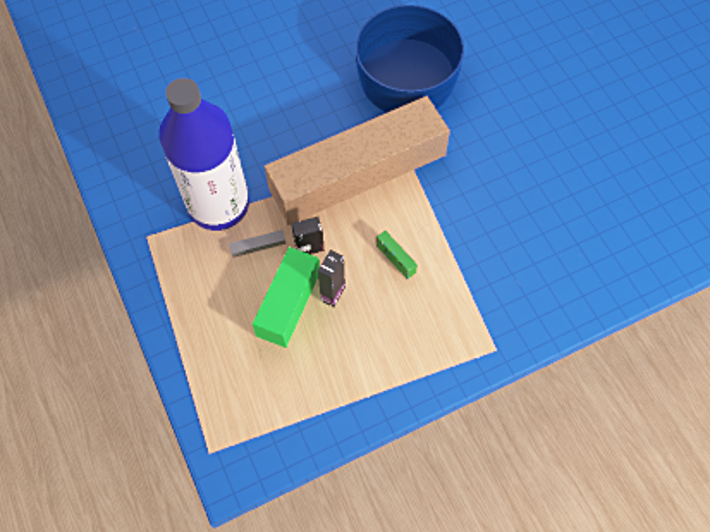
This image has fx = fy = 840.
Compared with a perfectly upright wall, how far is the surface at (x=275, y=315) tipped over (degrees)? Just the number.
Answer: 90
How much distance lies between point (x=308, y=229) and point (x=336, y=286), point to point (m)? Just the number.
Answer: 0.07
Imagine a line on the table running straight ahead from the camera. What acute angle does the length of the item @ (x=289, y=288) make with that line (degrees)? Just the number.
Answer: 23
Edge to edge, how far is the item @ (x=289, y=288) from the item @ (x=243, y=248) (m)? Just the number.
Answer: 0.02
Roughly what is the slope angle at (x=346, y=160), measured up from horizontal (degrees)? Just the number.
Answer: 0
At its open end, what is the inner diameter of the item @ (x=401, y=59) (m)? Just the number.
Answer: 0.12
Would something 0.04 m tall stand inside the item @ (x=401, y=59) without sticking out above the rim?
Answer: yes
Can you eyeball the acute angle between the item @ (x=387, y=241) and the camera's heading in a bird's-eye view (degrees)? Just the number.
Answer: 38
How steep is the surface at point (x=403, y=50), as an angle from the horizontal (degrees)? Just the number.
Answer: 0
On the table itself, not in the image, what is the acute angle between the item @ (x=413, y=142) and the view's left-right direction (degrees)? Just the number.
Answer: 27
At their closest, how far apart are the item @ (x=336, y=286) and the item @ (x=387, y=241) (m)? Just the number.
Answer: 0.06
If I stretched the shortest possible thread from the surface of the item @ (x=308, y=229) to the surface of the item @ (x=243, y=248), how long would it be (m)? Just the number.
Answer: 0.01
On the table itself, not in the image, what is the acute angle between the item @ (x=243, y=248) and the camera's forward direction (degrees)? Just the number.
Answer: 75
